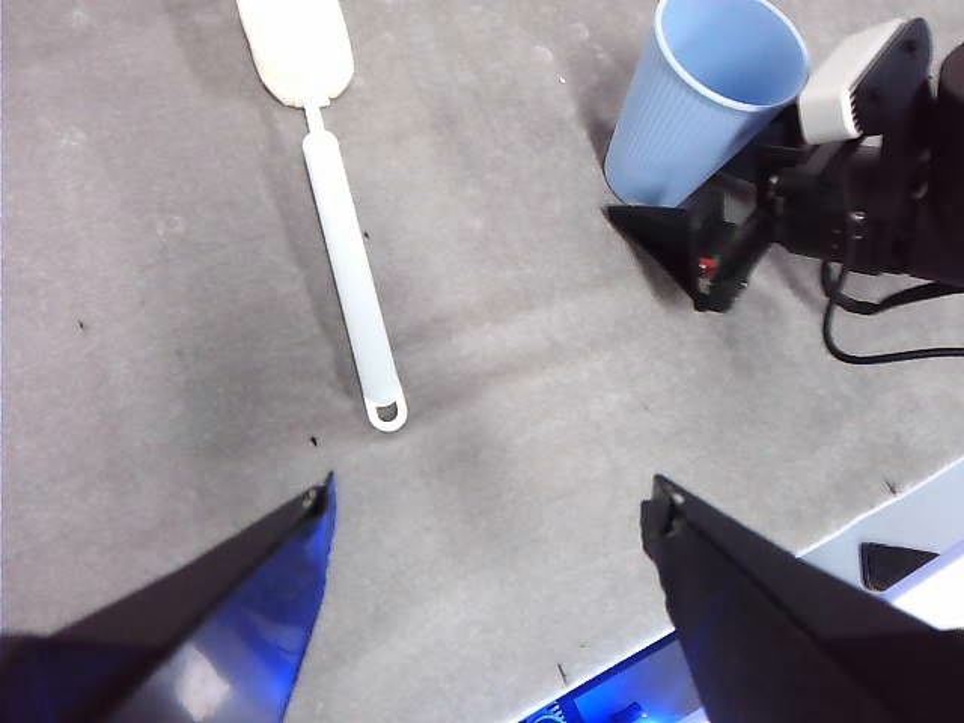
**Question:** which way to nudge the arm for the handle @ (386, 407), left or right
**Answer:** left

**Question:** After a 760 mm push forward along its pointing axis, is the end effector still shy of the cup?
**Answer:** no

**Question:** Robot self-check: advance 100 mm in gripper direction; still short of the handle?
**Answer:** yes

**Question:** Is the cup leftwards compared to the claw?
**Answer:** no

